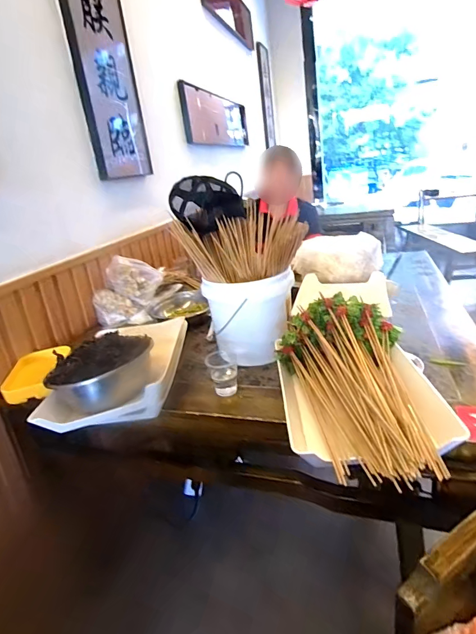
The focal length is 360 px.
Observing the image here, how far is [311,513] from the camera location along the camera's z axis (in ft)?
4.05

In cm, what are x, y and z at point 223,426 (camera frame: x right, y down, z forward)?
(-2.6, 20.1, 71.8)

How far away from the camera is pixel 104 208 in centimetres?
136.1

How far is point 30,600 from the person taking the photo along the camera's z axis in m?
1.26

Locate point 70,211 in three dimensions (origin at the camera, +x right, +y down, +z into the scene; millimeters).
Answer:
(-613, -398, 1283)

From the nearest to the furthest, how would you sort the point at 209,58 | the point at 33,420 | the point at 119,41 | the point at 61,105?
1. the point at 33,420
2. the point at 61,105
3. the point at 119,41
4. the point at 209,58

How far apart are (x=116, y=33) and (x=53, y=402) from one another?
1.29 m

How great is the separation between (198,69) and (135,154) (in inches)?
55.58

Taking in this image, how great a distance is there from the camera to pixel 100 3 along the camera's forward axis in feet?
3.67

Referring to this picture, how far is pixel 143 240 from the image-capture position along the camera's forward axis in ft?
4.82

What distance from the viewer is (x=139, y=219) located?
151.8cm

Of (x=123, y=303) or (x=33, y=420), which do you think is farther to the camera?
(x=123, y=303)

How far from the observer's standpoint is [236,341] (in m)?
0.78

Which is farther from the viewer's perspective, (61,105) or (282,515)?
(282,515)

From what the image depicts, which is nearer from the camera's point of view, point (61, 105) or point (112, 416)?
point (112, 416)

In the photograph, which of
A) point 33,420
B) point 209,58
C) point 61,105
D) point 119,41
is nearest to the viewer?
point 33,420

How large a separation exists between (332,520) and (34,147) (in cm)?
148.5

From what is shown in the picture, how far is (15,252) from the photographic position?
4.145 ft

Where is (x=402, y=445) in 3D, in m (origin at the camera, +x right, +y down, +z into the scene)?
(0.222, 0.167, 0.504)

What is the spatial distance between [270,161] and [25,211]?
103.5cm

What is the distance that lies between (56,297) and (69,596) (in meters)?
0.99

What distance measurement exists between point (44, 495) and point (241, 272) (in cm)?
106.5

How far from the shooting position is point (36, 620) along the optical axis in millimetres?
1259
